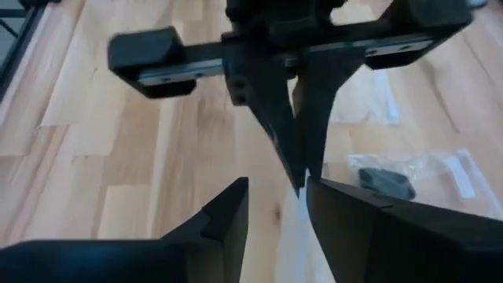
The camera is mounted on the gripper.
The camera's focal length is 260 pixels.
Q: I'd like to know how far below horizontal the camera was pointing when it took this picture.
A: 63 degrees.
